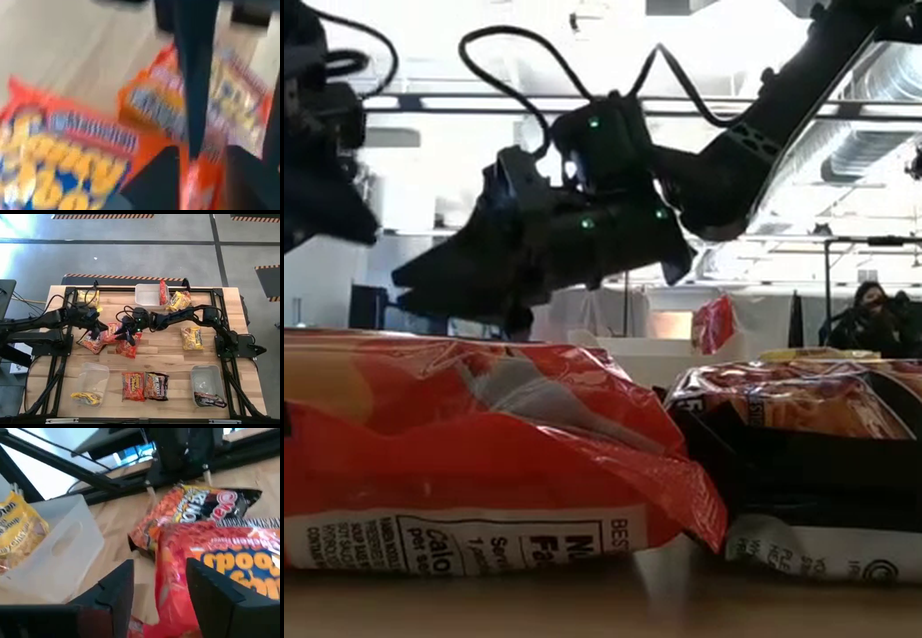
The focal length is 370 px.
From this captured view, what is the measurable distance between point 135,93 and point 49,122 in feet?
0.173

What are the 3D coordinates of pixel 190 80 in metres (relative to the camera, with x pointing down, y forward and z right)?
(-0.011, 0.164, 0.023)

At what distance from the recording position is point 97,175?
0.195 m

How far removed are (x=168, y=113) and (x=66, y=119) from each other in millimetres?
60

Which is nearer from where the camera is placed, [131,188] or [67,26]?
[131,188]

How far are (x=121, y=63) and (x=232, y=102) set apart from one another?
0.085 meters

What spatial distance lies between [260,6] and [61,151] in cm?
12.3

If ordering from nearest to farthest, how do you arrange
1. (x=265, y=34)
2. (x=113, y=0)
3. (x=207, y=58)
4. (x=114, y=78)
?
(x=207, y=58), (x=113, y=0), (x=114, y=78), (x=265, y=34)

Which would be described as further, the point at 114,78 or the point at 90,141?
the point at 114,78

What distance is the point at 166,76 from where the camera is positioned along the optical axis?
24.0 centimetres

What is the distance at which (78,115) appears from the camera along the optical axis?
8.30 inches

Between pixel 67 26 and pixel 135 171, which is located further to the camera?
pixel 67 26

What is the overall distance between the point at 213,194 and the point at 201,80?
0.245 ft

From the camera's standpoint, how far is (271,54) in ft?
1.111

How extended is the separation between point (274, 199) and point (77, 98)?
19.4 centimetres

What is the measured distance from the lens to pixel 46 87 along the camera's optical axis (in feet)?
0.811

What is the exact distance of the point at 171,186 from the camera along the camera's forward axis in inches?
3.05

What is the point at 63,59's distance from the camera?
10.22 inches

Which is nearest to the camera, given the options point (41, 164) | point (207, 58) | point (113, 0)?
point (207, 58)

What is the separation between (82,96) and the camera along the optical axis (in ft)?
0.832

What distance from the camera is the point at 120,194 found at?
0.242 ft

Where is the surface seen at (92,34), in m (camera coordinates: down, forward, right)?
(-0.052, 0.277, -0.034)

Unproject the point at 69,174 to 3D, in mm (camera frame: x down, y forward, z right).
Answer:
(35, 192, -35)
